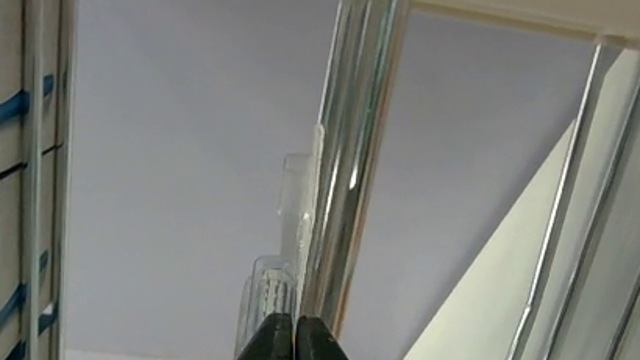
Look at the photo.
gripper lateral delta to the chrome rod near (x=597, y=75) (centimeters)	right by 19.6
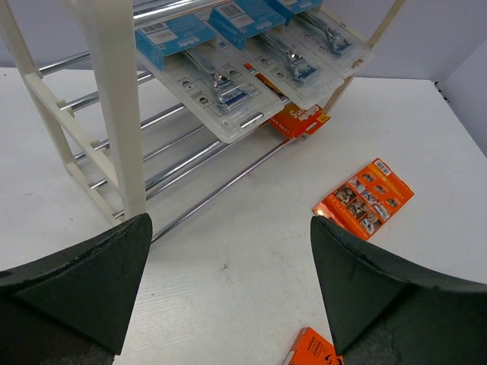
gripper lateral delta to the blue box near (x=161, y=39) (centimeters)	left by 8.8
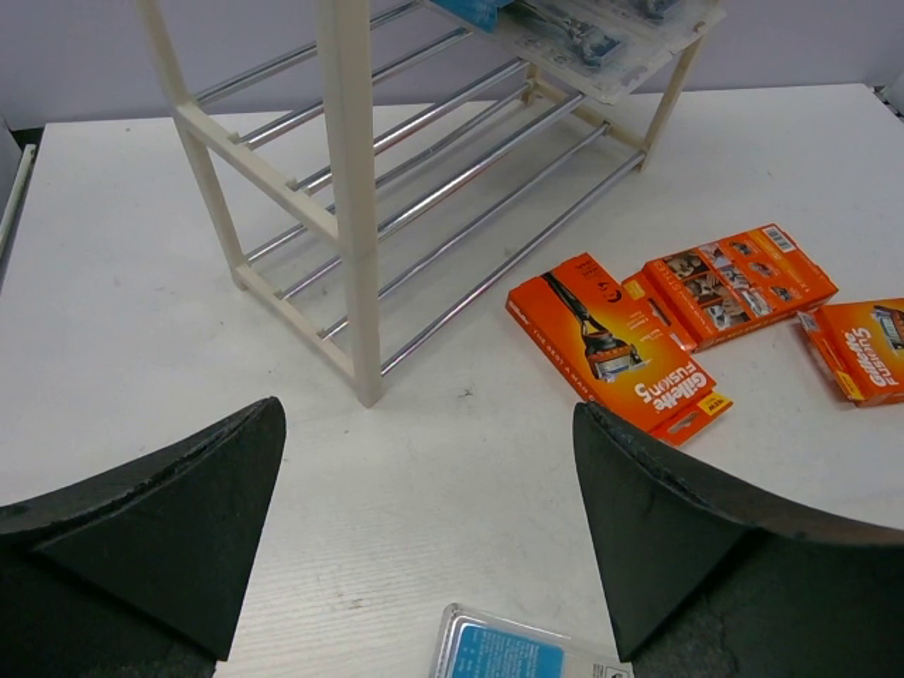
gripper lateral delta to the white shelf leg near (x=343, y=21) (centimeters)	left by 3.5
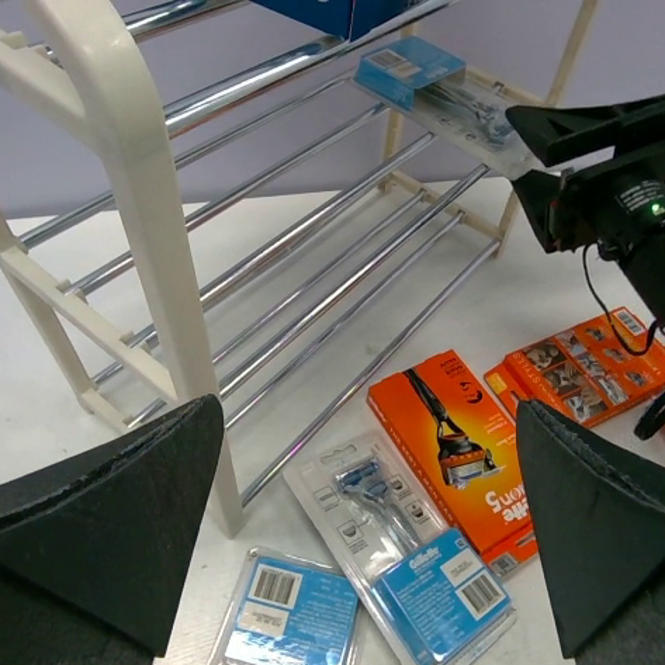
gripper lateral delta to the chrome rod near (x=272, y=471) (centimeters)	left by 9.1
